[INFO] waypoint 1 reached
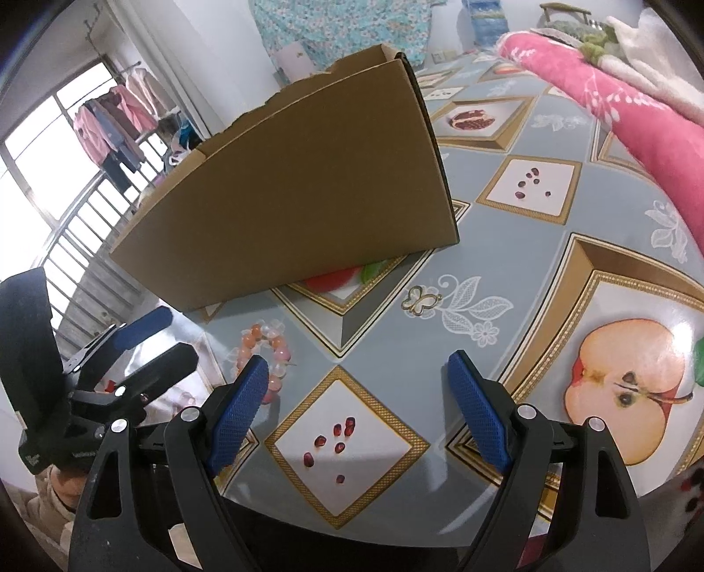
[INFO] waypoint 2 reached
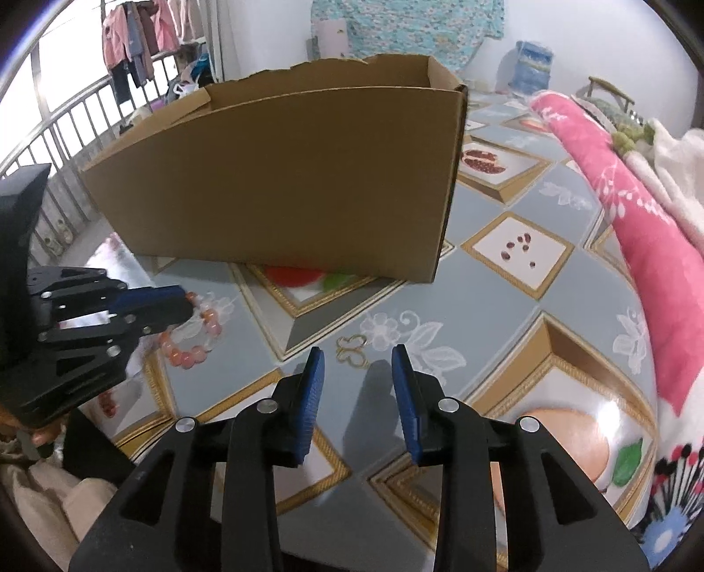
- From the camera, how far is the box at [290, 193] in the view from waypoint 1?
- Close to 11.3 centimetres.
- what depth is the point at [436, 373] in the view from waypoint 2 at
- It's about 11.1 centimetres away.
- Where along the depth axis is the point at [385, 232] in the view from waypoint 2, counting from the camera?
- Roughly 11.6 centimetres.
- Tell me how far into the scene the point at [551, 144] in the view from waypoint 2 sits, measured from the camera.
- Maybe 22.2 centimetres.
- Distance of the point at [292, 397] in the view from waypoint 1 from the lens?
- Approximately 12.7 centimetres.
